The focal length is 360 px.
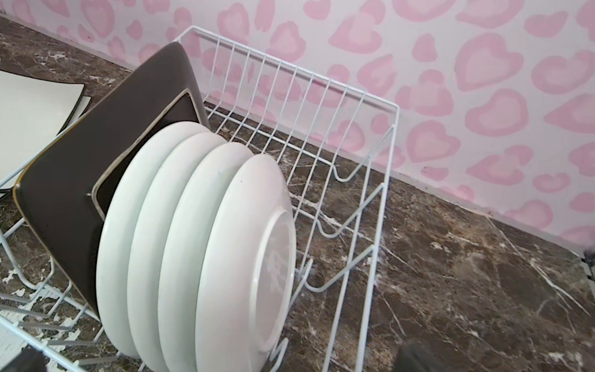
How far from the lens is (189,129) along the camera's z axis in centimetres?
29.0

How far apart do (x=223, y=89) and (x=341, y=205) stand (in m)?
0.28

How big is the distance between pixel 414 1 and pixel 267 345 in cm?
43.3

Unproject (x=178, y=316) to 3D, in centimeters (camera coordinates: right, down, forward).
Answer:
(-8.0, 8.1, 22.9)

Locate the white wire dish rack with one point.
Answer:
(391, 152)

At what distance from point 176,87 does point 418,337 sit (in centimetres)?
37.3

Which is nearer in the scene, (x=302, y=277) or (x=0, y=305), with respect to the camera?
(x=0, y=305)

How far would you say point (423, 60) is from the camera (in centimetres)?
53.8

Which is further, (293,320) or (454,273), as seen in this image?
(454,273)

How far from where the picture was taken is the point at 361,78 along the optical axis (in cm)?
56.9

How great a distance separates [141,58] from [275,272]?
50.8 centimetres

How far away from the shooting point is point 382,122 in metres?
0.61

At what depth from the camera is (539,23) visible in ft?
1.60

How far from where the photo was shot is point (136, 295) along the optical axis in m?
0.23

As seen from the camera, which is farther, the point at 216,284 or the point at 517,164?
the point at 517,164

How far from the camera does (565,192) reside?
626mm

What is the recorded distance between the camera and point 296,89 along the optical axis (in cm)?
59.5

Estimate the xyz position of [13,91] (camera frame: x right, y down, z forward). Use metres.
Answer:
(-0.420, -0.131, 0.443)

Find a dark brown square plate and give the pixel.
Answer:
(71,174)
